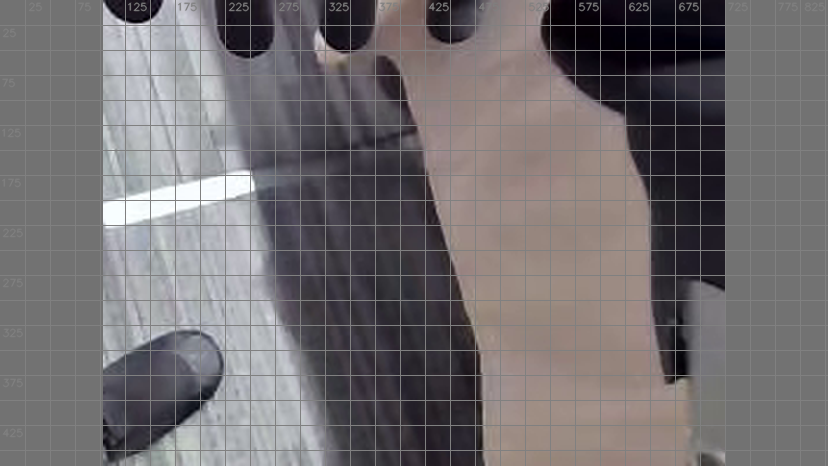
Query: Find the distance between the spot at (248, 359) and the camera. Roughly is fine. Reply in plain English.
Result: 64 centimetres from the camera.
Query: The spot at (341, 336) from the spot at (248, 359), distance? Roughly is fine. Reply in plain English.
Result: Roughly 9 centimetres.
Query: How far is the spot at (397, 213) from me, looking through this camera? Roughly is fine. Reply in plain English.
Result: 71 centimetres from the camera.
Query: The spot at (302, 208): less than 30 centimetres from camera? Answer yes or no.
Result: No
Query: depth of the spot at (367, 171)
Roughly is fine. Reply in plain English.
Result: About 70 centimetres from the camera.
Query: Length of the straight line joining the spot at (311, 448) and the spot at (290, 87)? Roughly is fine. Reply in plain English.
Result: The distance is about 34 centimetres.
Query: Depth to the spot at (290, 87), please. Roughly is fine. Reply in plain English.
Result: About 70 centimetres.
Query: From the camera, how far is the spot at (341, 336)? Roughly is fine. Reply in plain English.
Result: Maybe 67 centimetres.
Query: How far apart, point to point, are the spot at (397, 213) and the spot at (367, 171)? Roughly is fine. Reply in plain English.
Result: Looks like 5 centimetres.
